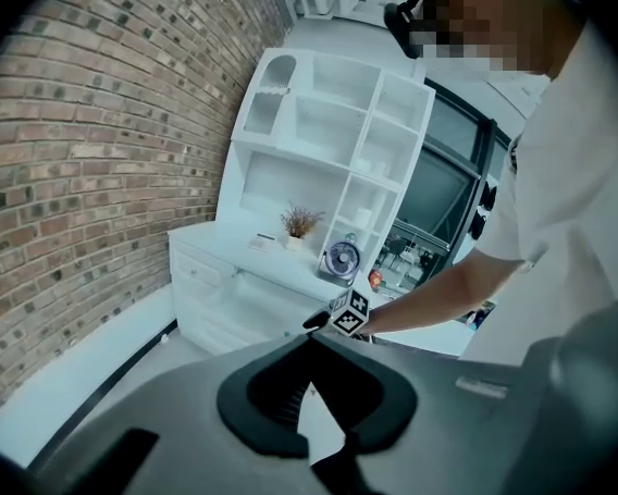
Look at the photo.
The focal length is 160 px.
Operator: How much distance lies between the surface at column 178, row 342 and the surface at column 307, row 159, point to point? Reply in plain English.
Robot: Straight-line distance, the surface at column 178, row 342 to the surface at column 307, row 159: 141.2cm.
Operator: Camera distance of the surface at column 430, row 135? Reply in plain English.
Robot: The surface at column 430, row 135 has a depth from the camera of 122.6cm.
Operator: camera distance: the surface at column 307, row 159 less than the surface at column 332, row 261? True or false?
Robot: False.
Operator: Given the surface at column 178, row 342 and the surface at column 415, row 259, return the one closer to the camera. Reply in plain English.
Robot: Of the surface at column 178, row 342 and the surface at column 415, row 259, the camera is closer to the surface at column 178, row 342.
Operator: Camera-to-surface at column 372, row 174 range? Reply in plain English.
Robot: The camera depth at the surface at column 372, row 174 is 77.3cm.
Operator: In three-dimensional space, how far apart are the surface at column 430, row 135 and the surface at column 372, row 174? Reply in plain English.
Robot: The 3D distance between the surface at column 430, row 135 and the surface at column 372, row 174 comes to 121.1cm.
